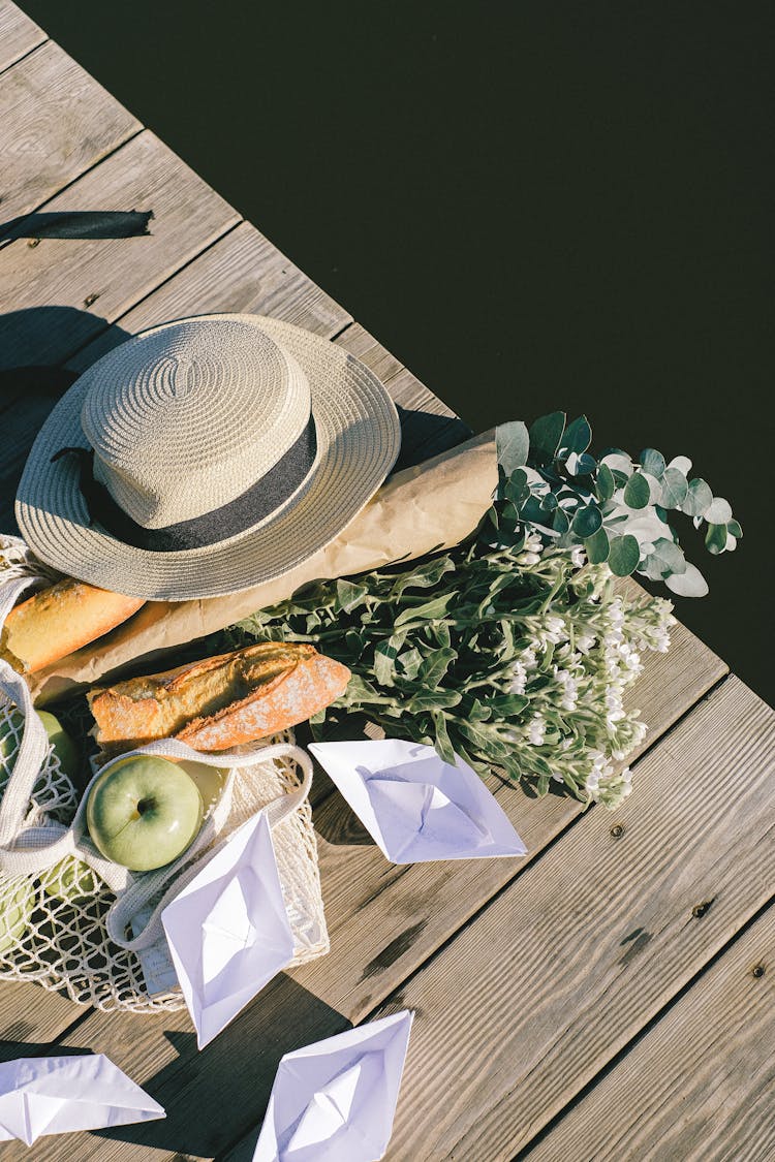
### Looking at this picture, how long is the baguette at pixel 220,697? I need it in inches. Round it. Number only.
8

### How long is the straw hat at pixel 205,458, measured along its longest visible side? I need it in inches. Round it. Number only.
12

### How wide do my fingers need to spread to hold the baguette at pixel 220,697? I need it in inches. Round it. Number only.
3

